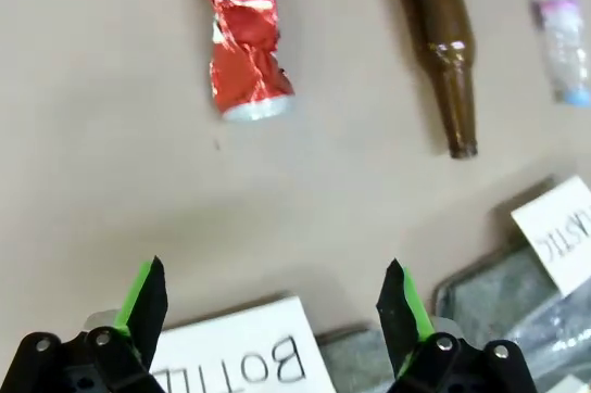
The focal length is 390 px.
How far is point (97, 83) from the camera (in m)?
0.268
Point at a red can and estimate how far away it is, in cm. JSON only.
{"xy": [247, 20], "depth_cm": 24.0}
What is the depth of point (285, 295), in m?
0.313
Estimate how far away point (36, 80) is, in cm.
25.9
